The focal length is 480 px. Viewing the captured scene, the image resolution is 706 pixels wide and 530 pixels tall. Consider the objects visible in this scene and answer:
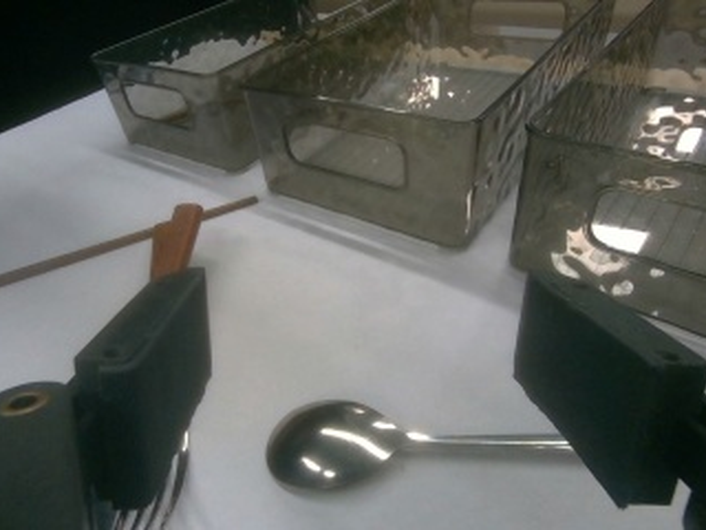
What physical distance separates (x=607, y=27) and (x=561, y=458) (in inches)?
13.23

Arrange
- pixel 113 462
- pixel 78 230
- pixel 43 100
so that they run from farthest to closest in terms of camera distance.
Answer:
pixel 43 100
pixel 78 230
pixel 113 462

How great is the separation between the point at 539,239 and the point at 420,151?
0.071 meters

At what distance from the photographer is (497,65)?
455 mm

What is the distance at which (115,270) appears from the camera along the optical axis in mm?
286

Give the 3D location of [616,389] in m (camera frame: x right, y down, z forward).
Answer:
(0.040, 0.019, 0.076)

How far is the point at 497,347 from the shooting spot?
0.723ft

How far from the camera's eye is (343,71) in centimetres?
38.2

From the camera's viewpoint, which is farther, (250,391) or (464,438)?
(250,391)

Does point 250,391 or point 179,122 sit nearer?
point 250,391

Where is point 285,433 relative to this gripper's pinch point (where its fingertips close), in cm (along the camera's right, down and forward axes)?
(-2.8, 6.2, 8.1)

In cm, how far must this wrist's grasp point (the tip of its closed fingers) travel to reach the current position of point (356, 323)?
12.8

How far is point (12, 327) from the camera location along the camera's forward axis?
0.838 ft

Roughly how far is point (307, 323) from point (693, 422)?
18.5 cm

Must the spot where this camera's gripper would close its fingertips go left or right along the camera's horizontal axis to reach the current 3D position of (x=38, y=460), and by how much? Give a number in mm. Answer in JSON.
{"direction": "left", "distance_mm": 35}

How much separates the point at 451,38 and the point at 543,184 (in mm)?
307

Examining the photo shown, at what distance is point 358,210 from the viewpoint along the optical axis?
292 millimetres

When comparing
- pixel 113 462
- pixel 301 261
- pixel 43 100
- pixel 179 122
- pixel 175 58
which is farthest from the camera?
pixel 43 100

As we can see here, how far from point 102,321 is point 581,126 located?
28.3 centimetres

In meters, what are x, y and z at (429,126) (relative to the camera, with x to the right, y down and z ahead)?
(0.035, -0.065, 0.228)

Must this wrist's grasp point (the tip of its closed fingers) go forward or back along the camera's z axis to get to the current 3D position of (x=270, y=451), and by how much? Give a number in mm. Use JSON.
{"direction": "forward", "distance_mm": 76}

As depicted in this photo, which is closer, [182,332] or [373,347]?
[182,332]

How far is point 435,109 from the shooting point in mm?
407

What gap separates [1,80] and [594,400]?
0.711 metres

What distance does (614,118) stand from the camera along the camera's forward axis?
33.1 centimetres

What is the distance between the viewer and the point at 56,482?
46mm

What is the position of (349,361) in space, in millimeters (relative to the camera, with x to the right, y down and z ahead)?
(-2, 44, 221)
